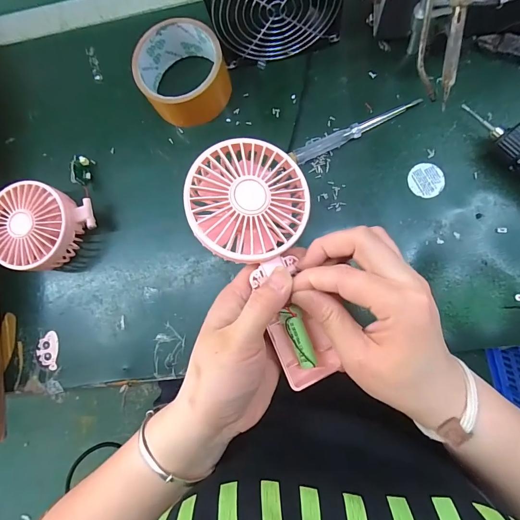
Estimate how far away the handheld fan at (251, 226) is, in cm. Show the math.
Opposite edges: (203, 153), (339, 369)
Physical span ≈ 18.9 cm
Span in pixels = √((339 − 203)² + (369 − 153)²) = 255 px
Focal length ≈ 330 px
Depth = focal length × physical span ÷ span in pixels = 330 × 18.9 ÷ 255 = 24.5 cm
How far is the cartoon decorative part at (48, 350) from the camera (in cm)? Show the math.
Opposite edges: (51, 330), (49, 370)
Physical span ≈ 4.3 cm
Span in pixels = √((51 − 49)² + (370 − 330)²) = 40 px
Depth = focal length × physical span ÷ span in pixels = 330 × 4.3 ÷ 40 = 35.5 cm
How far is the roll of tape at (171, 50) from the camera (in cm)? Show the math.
Opposite edges: (181, 17), (181, 127)
Physical span ≈ 11.3 cm
Span in pixels = 127 − 17 = 110 px
Depth = focal length × physical span ÷ span in pixels = 330 × 11.3 ÷ 110 = 33.9 cm
